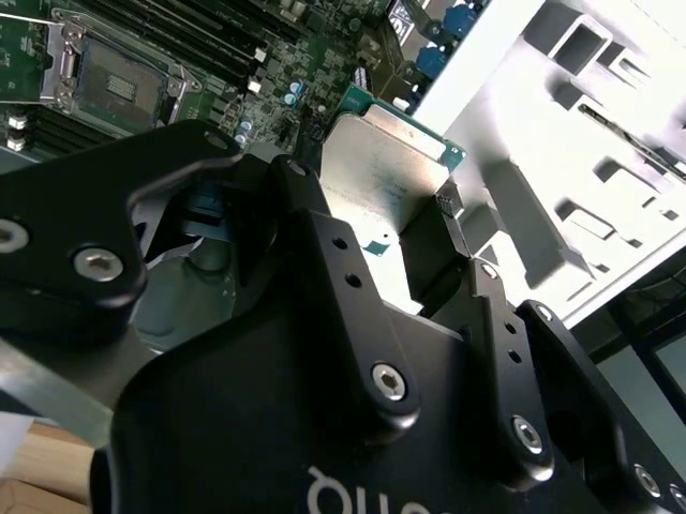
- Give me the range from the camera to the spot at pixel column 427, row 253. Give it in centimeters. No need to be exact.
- Around 15 cm.
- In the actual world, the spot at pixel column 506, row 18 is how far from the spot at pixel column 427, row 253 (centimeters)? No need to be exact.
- Somewhere around 9 cm.
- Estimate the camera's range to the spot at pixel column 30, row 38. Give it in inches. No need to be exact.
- The depth is 11 in.
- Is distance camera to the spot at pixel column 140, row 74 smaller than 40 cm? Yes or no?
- yes
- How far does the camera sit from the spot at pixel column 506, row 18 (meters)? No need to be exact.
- Maybe 0.15 m.
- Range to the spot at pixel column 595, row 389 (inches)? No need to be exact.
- Somewhere near 4 in.
